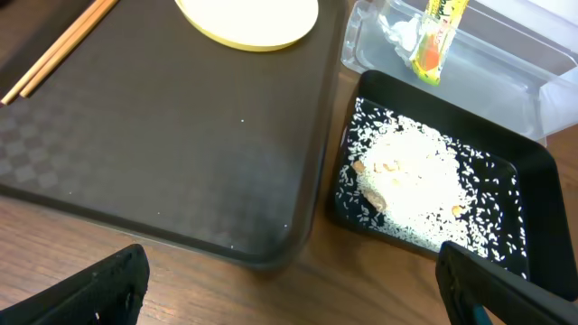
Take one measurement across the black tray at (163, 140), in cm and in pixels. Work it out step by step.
True size ≈ 28.1 cm
Edge pixels: (36, 91), (325, 138)
Apparent size = √((325 - 36)² + (138 - 91)²) = 293 px
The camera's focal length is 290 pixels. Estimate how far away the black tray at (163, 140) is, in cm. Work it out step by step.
Distance from the camera = focal length · true size / apparent size = 290 · 28.1 / 293 = 27.8 cm
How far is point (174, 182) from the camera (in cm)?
26.5
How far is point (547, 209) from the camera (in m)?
0.34
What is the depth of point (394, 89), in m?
0.36
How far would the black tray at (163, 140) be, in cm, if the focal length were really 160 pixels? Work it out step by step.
Distance from the camera = focal length · true size / apparent size = 160 · 28.1 / 293 = 15.3 cm
